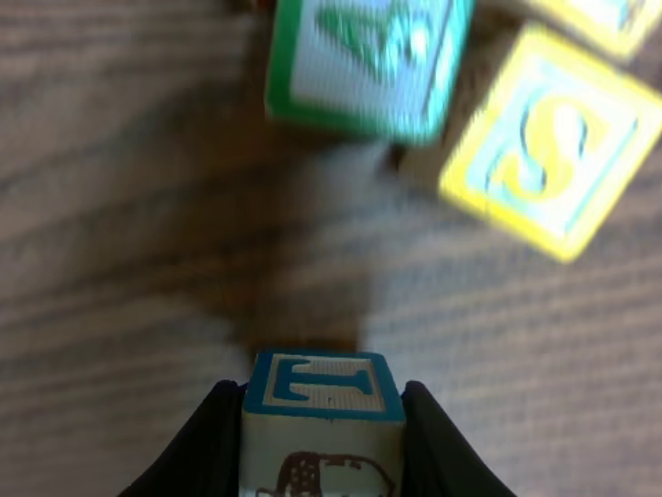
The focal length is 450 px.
How much farther from the camera is pixel (621, 425) than pixel (509, 47), in m?
=> 0.058 m
How far does pixel (499, 246) lie from the point of view of this shot, in m?
=> 0.115 m
How far off is pixel (284, 209) from whoever took this picture, in m?
=> 0.108 m
What distance separates pixel (171, 144) from the camera, in m?
=> 0.103 m
Distance of pixel (171, 144) relative to pixel (621, 425), in m?
=> 0.146 m
More than 0.13 m between the camera and pixel (399, 116)?
=> no
